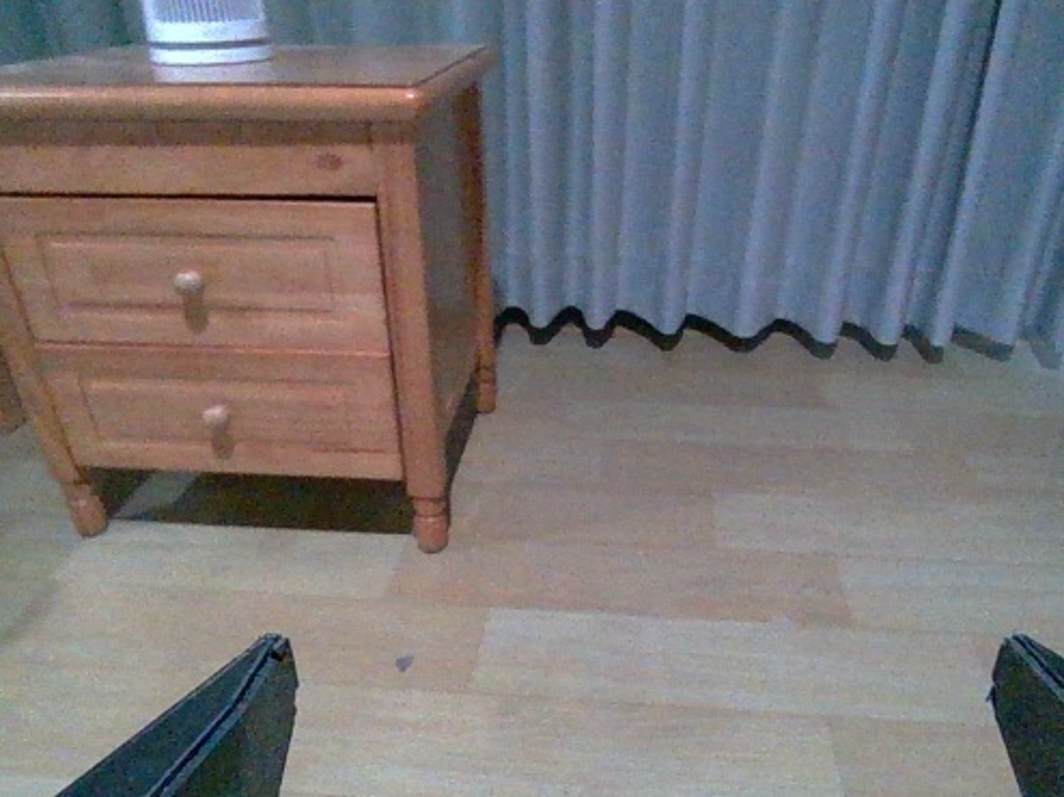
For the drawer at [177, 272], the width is 14.3cm.
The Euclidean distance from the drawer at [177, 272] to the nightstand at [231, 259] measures 5.6cm.
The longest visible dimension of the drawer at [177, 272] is 35.9cm.
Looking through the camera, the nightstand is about 80.3cm away.
